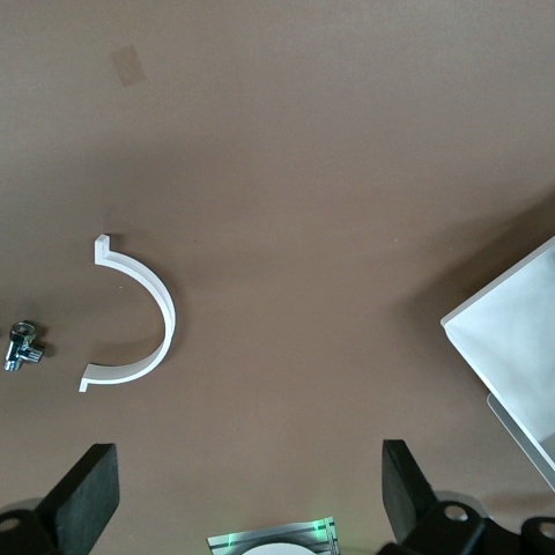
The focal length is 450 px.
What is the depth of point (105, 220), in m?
0.462
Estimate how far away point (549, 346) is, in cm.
52.9
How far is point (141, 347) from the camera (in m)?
0.528
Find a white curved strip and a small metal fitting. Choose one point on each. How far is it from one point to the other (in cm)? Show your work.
White curved strip: at (168, 316), depth: about 49.4 cm
Small metal fitting: at (24, 346), depth: about 50.1 cm
Difference in the image plane: about 16.8 cm
Depth difference = 50.1 - 49.4 = 0.7 cm
Straight-line distance = sqrt(difference in the image plane^2 + depth difference^2) = sqrt(16.8^2 + 0.7^2) = 16.8 cm
